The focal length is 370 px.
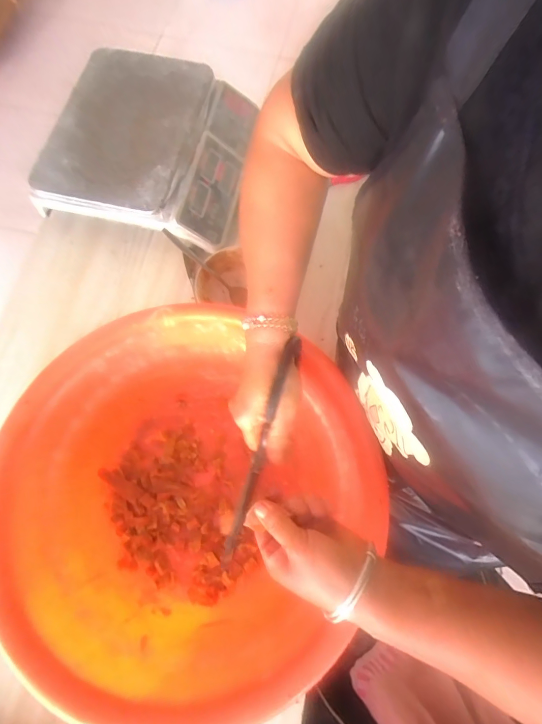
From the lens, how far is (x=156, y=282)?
669mm

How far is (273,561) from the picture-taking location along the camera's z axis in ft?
1.056

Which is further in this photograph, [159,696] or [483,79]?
[159,696]

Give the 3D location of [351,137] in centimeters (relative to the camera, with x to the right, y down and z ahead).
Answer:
(6.1, -17.0, 27.9)

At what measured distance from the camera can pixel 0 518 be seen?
15.79 inches

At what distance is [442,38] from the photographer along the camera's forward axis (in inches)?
6.85

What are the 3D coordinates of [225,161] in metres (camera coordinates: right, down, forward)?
(-0.085, -0.374, 0.687)

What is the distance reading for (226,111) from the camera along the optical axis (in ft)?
2.256

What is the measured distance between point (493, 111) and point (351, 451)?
0.345m

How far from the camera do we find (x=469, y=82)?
17.1 cm

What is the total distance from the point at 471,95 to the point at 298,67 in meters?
0.167

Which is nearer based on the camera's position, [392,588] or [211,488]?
[392,588]

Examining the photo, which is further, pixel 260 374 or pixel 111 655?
pixel 111 655

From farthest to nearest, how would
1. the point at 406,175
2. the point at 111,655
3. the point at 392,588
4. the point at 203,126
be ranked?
1. the point at 203,126
2. the point at 111,655
3. the point at 392,588
4. the point at 406,175

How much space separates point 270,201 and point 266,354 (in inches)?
5.72

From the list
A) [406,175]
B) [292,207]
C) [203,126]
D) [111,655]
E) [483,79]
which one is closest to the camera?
[483,79]

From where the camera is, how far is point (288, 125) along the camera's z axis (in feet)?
1.038

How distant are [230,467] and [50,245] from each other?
0.541 meters

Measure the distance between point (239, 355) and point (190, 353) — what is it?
0.069m

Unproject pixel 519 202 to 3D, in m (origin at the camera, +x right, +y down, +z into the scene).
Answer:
(0.107, -0.069, 0.159)

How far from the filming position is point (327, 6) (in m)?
2.007

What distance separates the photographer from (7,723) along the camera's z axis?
0.485 metres

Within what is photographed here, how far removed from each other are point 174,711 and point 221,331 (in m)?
0.391
